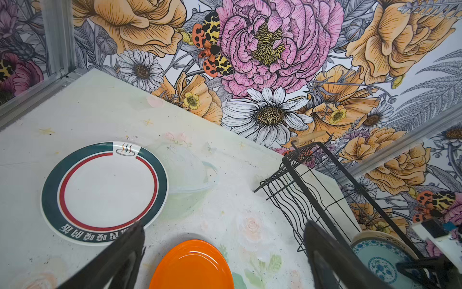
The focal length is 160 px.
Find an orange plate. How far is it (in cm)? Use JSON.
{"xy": [193, 267], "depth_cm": 29.6}
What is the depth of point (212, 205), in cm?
40.3
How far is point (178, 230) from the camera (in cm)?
33.1
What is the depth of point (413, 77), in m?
0.518
